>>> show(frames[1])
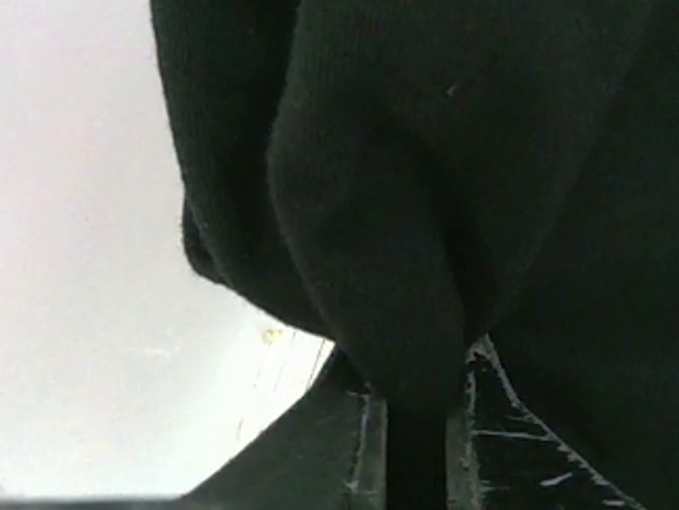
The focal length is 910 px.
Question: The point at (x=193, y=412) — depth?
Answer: Approximately 38.9 cm

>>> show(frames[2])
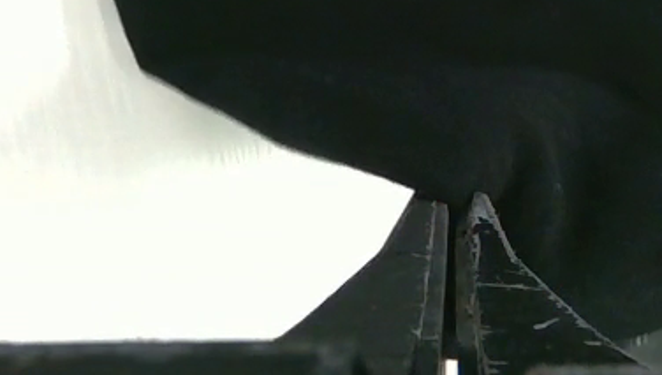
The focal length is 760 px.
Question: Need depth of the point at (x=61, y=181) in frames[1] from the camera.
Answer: Approximately 30.9 cm

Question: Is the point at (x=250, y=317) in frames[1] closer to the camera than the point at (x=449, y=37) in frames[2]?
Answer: No

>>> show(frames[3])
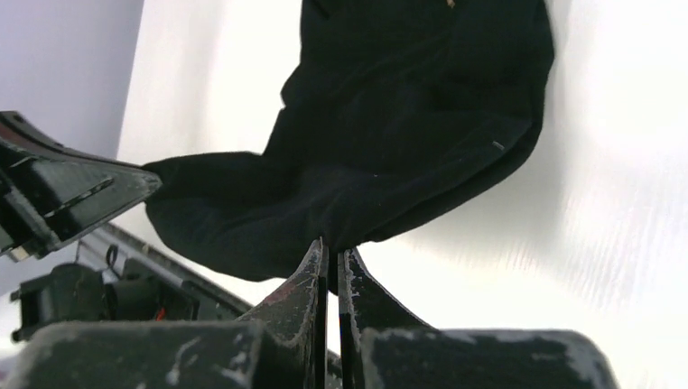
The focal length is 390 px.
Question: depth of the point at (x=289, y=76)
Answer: Approximately 41.3 cm

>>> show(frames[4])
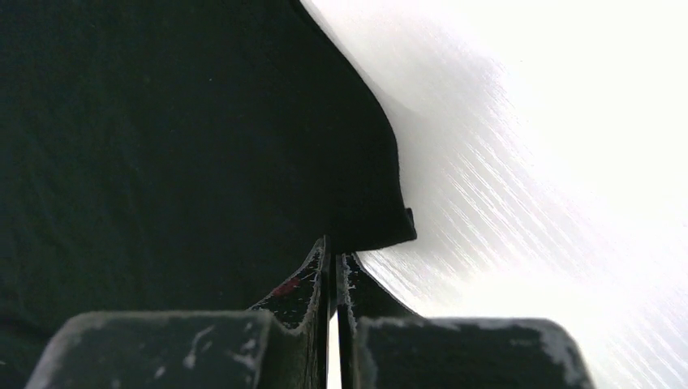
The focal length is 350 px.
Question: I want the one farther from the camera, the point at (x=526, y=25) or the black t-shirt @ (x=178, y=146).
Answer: The black t-shirt @ (x=178, y=146)

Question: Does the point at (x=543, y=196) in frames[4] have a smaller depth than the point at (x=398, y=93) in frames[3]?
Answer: Yes

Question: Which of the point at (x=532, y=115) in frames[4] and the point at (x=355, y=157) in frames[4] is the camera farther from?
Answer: The point at (x=355, y=157) in frames[4]

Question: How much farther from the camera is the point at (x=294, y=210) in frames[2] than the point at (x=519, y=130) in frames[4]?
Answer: 16.4 cm

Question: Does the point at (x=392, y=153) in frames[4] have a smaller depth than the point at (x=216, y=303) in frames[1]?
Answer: Yes

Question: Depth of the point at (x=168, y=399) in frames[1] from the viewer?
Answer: Approximately 37.7 cm

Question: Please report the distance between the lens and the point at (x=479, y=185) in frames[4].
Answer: Approximately 13.1 cm

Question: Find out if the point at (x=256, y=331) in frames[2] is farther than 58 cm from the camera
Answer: No

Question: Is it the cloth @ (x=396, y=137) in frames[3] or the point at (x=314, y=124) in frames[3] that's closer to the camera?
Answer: The cloth @ (x=396, y=137) in frames[3]

